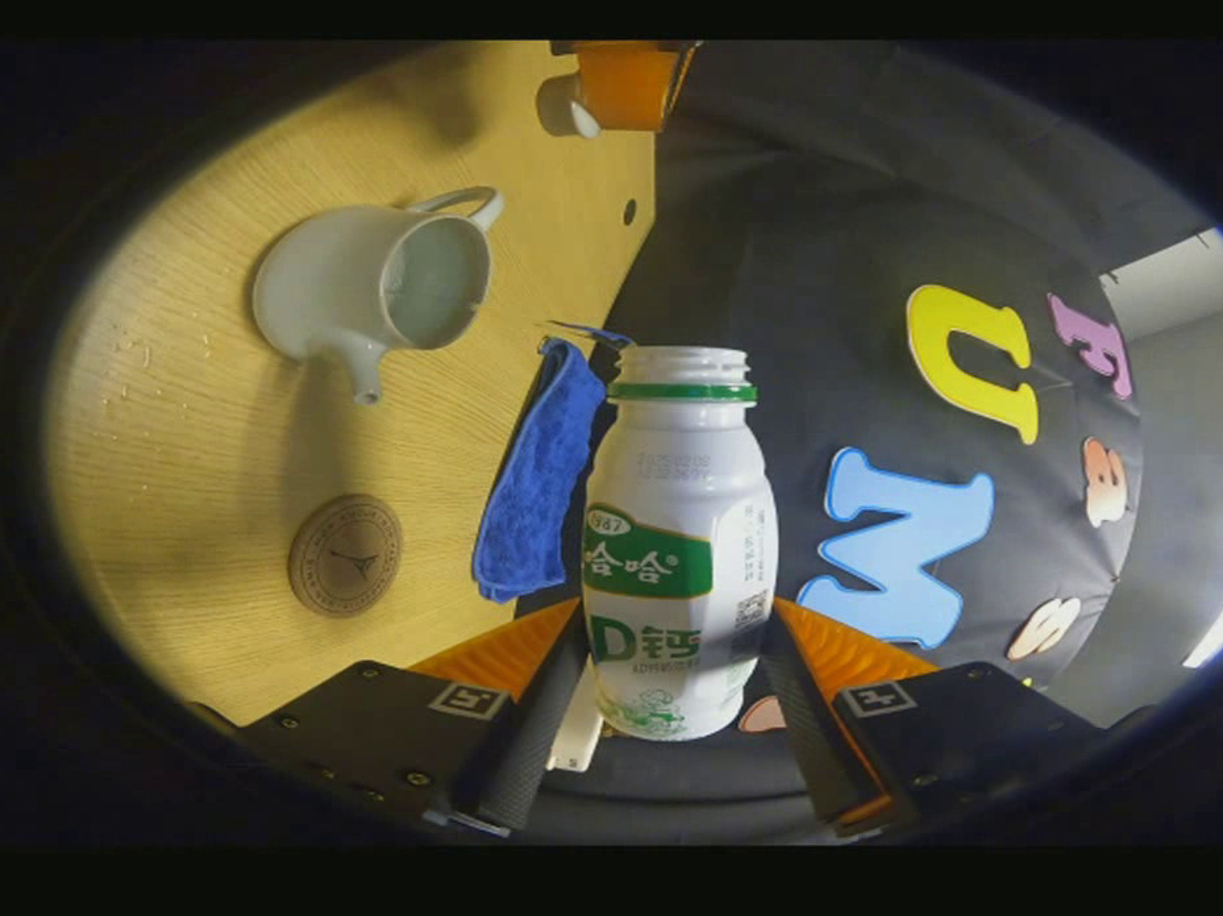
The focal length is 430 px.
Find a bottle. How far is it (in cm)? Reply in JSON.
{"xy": [677, 527], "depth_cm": 10.2}
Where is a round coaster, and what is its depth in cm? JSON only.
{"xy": [344, 557], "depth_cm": 16.7}
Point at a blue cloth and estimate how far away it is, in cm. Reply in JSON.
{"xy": [519, 540], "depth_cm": 32.7}
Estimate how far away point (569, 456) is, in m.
0.375
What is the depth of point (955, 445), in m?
0.494
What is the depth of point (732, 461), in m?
0.106
